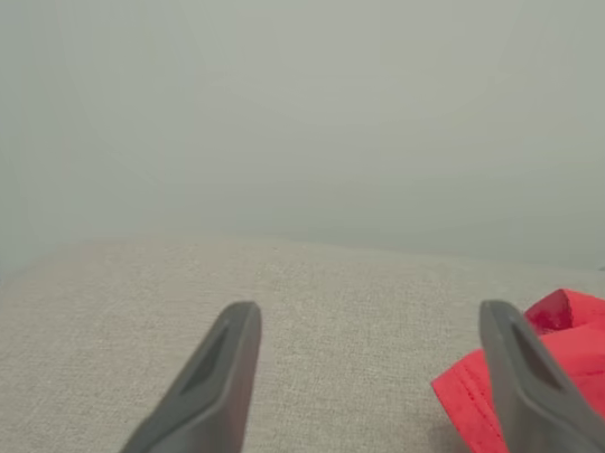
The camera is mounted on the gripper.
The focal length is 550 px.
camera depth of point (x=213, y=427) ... 7.7cm
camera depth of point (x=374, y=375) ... 28.4cm
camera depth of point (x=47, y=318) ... 36.0cm
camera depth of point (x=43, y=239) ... 86.5cm
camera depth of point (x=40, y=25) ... 72.5cm
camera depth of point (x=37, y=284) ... 41.5cm
